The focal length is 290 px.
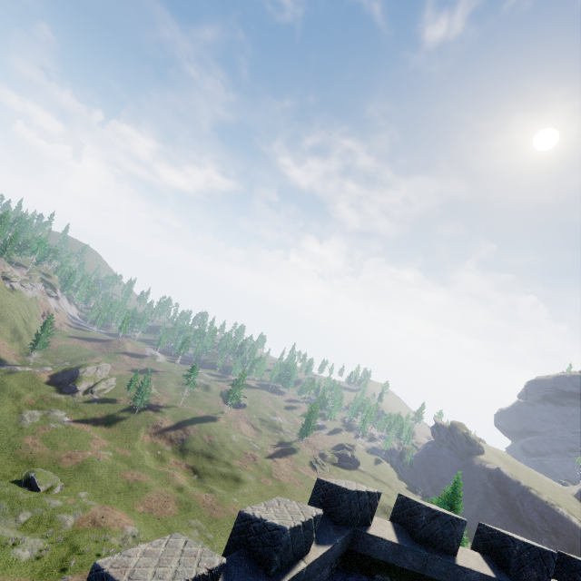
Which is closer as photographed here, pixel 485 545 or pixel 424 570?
pixel 424 570

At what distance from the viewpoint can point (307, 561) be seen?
20.2 feet

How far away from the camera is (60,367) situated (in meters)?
72.6

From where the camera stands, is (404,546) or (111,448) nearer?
(404,546)

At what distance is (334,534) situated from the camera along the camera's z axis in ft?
24.0

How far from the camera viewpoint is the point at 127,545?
1277 inches

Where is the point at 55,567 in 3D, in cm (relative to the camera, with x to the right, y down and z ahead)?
(-2119, 2505, 2623)

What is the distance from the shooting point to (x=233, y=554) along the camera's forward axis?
18.5 ft

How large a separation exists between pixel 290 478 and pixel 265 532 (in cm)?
7050

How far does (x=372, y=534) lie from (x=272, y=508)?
3528mm

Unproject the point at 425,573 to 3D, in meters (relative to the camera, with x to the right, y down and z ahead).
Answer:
(3.68, 7.72, 7.93)

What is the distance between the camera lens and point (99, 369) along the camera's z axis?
74.1m

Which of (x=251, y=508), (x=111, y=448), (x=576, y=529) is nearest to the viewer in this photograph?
(x=251, y=508)

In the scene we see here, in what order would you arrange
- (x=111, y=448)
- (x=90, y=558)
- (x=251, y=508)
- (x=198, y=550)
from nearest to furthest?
(x=198, y=550) < (x=251, y=508) < (x=90, y=558) < (x=111, y=448)

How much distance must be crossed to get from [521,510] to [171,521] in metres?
82.8

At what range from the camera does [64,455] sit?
46.3 m

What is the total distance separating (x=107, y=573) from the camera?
3920 millimetres

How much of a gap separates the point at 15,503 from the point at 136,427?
3181 cm

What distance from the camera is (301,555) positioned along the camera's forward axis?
6.15 m

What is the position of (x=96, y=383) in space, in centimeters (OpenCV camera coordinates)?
(-4720, 2266, 7075)

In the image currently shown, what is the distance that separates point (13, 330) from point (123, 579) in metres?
101

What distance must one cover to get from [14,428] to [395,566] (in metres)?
64.7

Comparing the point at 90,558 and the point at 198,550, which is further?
the point at 90,558
